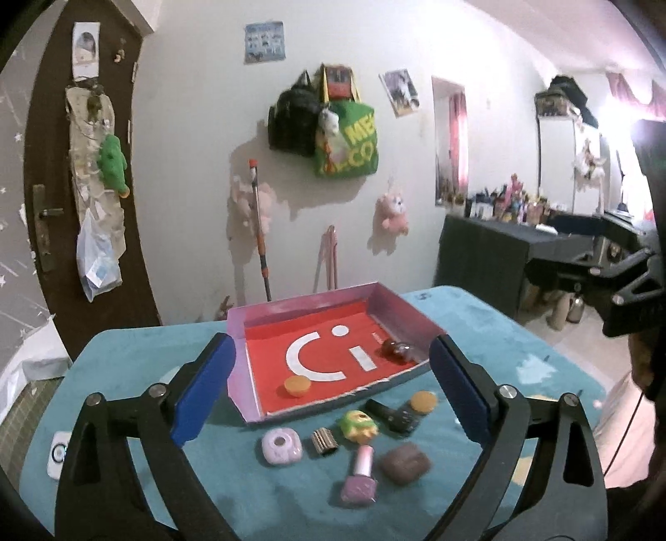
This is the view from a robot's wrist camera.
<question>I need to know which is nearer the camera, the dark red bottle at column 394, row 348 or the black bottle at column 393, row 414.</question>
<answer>the black bottle</answer>
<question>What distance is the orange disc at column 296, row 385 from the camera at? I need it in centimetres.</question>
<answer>32.9 centimetres</answer>
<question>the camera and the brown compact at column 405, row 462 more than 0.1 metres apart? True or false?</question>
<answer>true</answer>
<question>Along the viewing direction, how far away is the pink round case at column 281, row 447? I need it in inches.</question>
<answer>9.1 inches</answer>
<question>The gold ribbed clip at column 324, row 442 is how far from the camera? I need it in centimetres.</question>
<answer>23.9 centimetres</answer>
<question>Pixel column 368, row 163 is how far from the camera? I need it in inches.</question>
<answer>45.9 inches</answer>
